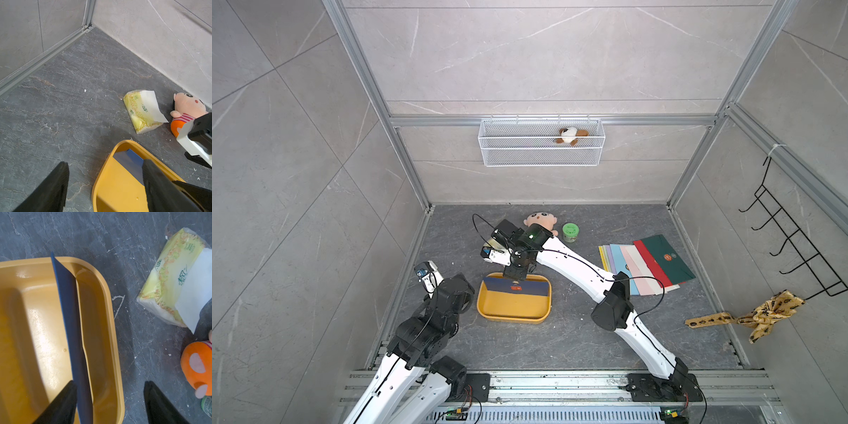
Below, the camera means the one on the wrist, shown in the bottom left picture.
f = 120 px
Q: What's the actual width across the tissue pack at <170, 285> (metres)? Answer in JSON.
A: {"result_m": 0.114}
